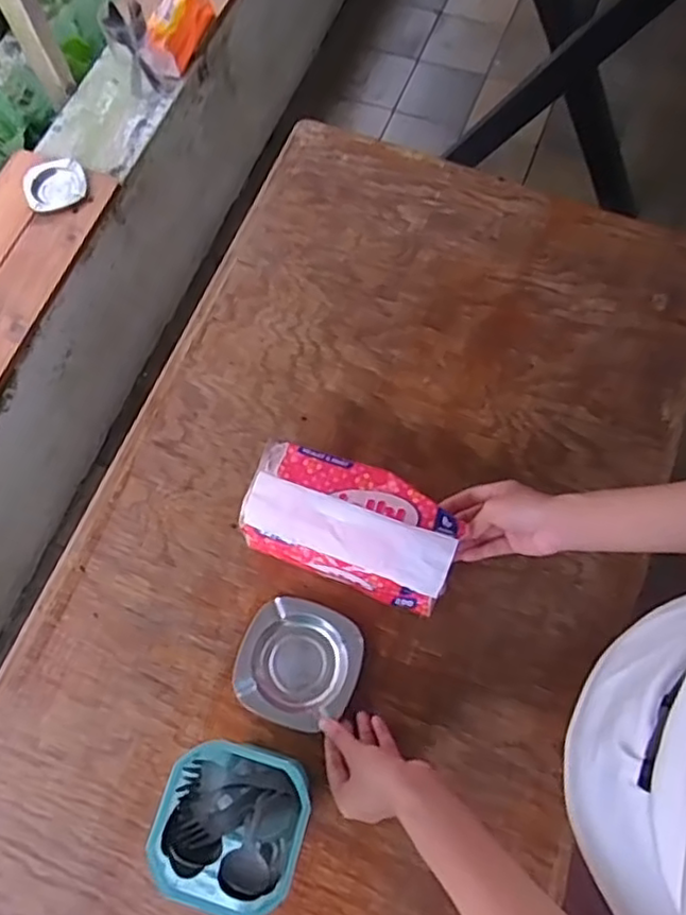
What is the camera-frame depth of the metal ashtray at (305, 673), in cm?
65.0
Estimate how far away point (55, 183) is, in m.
1.304
